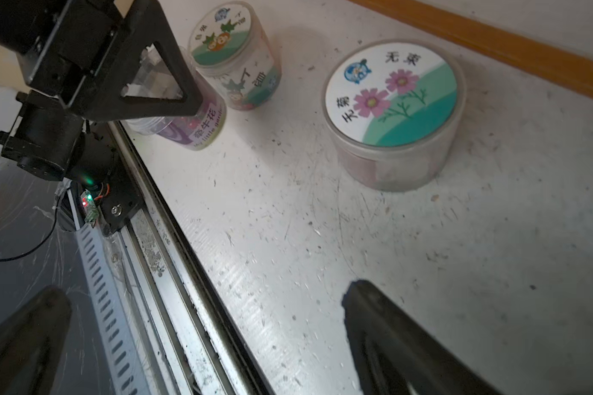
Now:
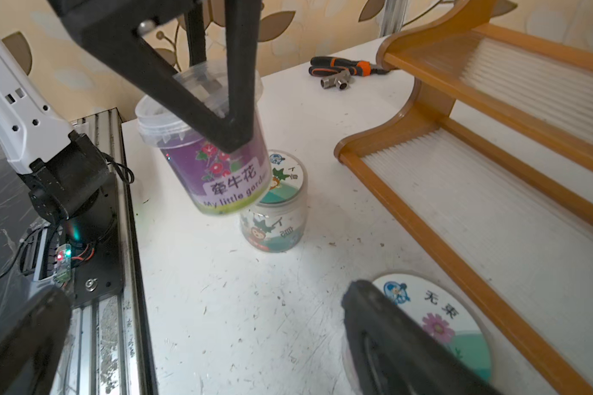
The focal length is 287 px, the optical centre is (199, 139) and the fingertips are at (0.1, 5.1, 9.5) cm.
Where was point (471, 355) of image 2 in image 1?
[435, 88]
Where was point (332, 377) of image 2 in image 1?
[335, 179]
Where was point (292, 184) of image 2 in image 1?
[241, 29]
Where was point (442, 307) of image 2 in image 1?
[404, 60]
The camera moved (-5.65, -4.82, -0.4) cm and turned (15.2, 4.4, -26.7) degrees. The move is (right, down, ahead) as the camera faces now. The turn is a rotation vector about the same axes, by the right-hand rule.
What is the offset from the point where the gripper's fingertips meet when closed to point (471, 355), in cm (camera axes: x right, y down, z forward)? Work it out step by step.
Match in image 1: (435, 88)
Lens distortion: small, but non-square pixels can throw off triangulation
Depth by eye ≈ 18.9 cm
Right of the camera ≈ 17.9 cm
Down from the camera ≈ 13.4 cm
From the fingertips = (right, down, depth) - fingertips = (17.9, 13.4, 18.9) - (0.1, 5.1, 9.5) = (17.8, 8.3, 9.4) cm
Between the fingers? no
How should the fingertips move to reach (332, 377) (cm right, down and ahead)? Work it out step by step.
Match in image 1: (335, 179)
Lens distortion: small, but non-square pixels can throw off triangulation
Depth by eye ≈ 25.9 cm
Right of the camera ≈ 11.9 cm
Down from the camera ≈ 20.1 cm
From the fingertips = (right, down, depth) - fingertips = (11.9, 20.1, 25.9) - (0.1, 5.1, 9.5) = (11.8, 15.0, 16.4) cm
Between the fingers? no
